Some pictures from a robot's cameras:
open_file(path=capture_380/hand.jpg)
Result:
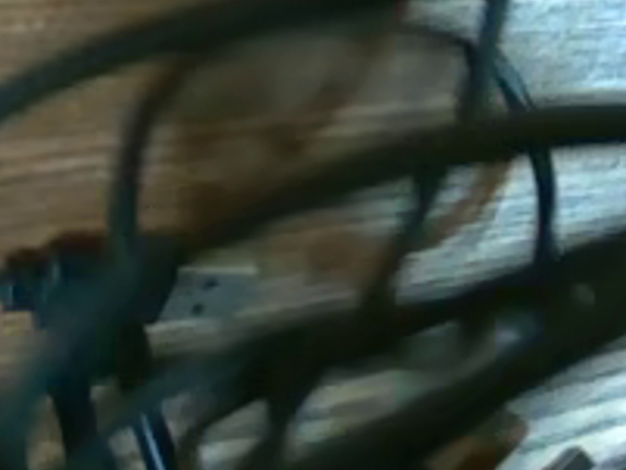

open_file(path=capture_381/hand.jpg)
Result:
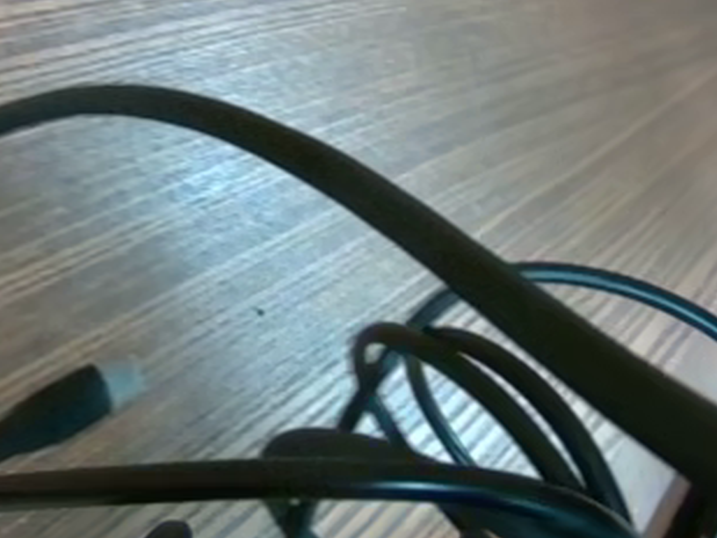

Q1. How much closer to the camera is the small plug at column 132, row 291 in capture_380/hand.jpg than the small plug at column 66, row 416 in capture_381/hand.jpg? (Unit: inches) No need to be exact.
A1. 1 inch

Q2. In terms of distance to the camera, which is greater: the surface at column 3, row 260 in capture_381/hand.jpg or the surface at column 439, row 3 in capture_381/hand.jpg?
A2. the surface at column 439, row 3 in capture_381/hand.jpg

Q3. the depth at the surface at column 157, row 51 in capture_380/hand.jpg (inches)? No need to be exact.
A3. 5 inches

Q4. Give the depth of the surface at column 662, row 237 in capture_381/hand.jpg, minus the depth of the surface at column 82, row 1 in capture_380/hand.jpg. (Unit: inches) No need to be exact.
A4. 12 inches

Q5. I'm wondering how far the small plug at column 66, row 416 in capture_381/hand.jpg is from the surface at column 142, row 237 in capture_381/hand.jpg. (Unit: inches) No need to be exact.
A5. 2 inches

